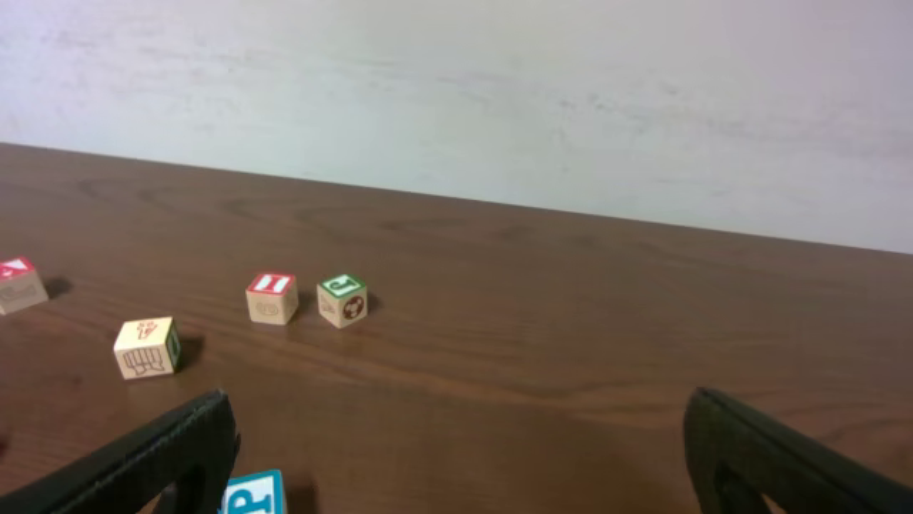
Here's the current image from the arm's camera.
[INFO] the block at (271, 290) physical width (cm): 4
